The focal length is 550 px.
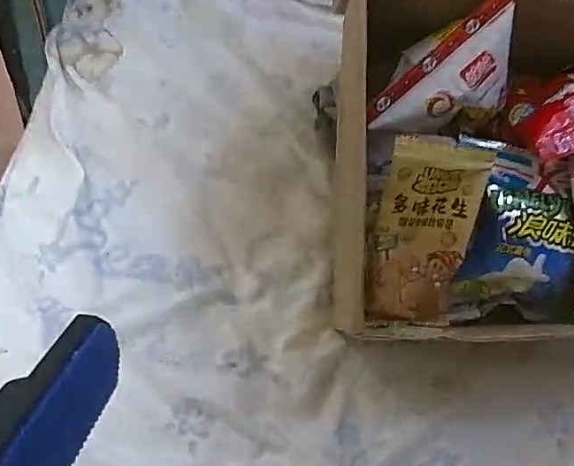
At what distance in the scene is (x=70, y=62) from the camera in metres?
0.454

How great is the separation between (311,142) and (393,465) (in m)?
0.240

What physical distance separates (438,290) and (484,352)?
60mm

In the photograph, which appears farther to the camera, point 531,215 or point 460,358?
point 460,358

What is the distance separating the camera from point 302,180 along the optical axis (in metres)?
0.384

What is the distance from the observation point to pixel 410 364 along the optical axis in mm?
305

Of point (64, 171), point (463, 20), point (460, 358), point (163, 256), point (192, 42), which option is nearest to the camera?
point (463, 20)

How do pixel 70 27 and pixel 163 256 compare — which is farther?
pixel 70 27

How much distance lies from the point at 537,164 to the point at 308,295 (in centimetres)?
15.8

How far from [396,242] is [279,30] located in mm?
294

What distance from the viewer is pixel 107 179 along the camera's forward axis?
375 millimetres

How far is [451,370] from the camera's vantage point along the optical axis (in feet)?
0.995

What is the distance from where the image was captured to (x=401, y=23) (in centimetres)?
29.8

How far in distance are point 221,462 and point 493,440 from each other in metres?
0.149

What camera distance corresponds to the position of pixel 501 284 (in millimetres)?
282

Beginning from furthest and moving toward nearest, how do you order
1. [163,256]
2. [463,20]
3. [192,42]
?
[192,42]
[163,256]
[463,20]

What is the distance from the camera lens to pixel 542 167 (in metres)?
0.292

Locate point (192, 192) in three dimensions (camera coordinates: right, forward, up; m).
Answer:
(-0.066, 0.373, 0.027)

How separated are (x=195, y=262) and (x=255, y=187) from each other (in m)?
0.072

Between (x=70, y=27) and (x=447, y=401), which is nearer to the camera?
(x=447, y=401)

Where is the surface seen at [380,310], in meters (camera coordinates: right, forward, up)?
(0.049, 0.287, -0.042)

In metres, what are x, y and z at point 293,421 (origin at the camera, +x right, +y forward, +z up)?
(0.002, 0.286, -0.103)

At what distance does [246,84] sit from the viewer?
1.442ft
